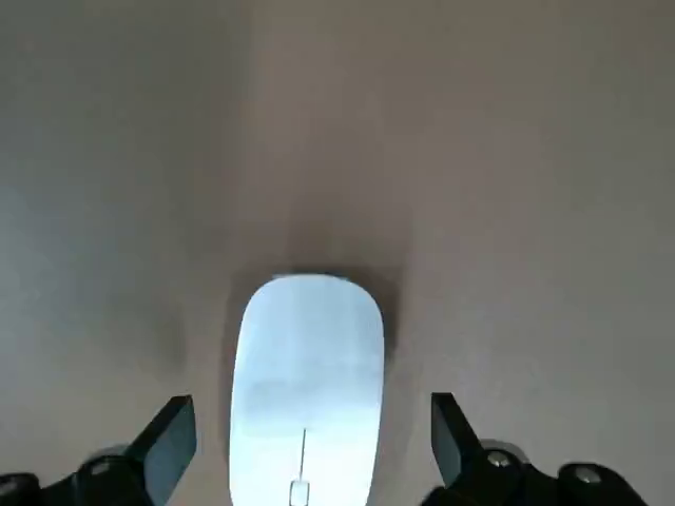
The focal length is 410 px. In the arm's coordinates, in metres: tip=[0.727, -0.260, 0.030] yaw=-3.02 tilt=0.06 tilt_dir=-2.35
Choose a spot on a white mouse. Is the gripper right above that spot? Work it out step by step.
White mouse: at (306, 411)
Spot straight below the gripper: (316, 397)
Offset right in the picture ≈ -0.004 m
Offset up in the picture ≈ -0.006 m
Picture right, in the arm's axes = (cos(yaw), sin(yaw)) = (cos(-3.02), sin(-3.02)) = (-0.993, -0.121)
Picture up, in the arm's axes = (-sin(yaw), cos(yaw)) = (0.121, -0.993)
Move = offset right × picture right + offset up × picture up = -0.004 × (-0.993, -0.121) + (-0.006) × (0.121, -0.993) = (0.003, 0.006) m
New position = tip + move = (0.727, -0.260) + (0.003, 0.006) = (0.730, -0.254) m
Length of the move = √(0.003² + 0.006²) = 0.007 m
Lined up (within 0.02 m)? 0.007 < 0.02, so yes
